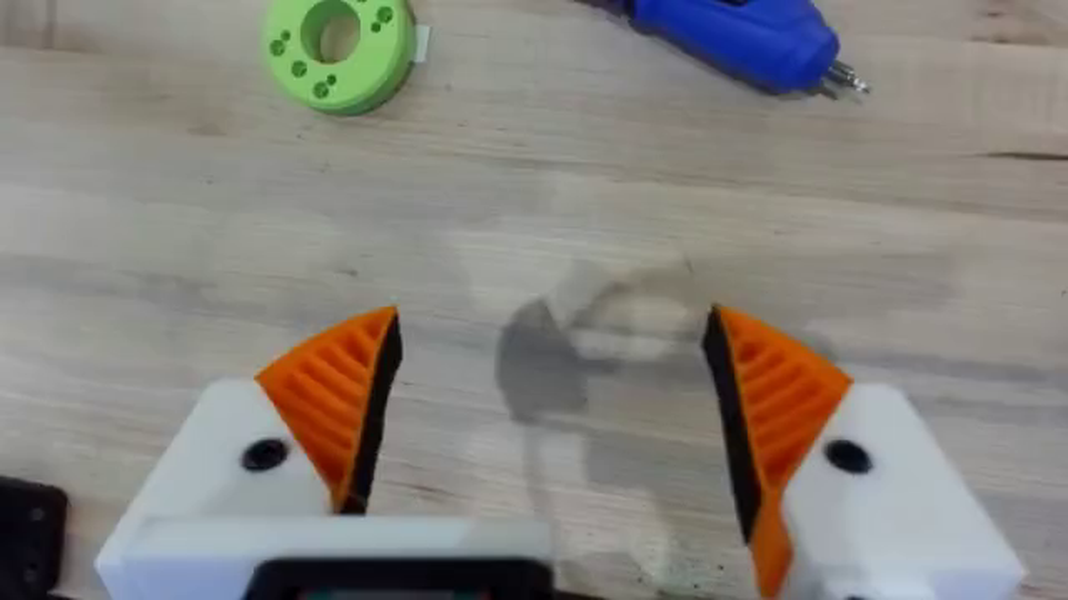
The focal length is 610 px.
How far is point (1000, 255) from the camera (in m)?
0.324
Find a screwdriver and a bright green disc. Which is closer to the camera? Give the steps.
Screwdriver: pixel (765, 40), depth ≈ 30.1 cm
Bright green disc: pixel (346, 85), depth ≈ 35.6 cm
Compare the depths: 30.1 < 35.6
Answer: screwdriver
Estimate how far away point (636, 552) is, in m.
0.353
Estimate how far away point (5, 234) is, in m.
0.413
